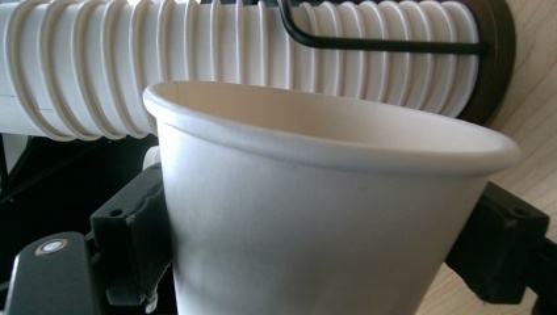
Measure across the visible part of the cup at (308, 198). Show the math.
Actual span ~ 6.9 cm
Edge pixels: (166, 198), (478, 198)
Span in pixels = 478 - 166 = 312 px
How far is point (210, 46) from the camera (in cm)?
15.2
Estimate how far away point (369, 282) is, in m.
0.06
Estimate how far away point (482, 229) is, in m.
0.07
